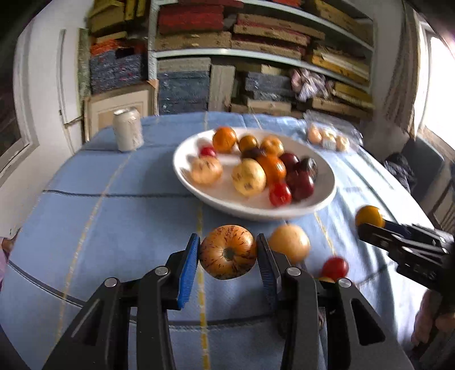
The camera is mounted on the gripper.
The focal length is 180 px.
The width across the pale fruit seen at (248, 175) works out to 4.1 cm.
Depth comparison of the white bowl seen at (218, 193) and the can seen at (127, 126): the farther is the can.
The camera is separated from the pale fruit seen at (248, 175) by 20.5 cm.
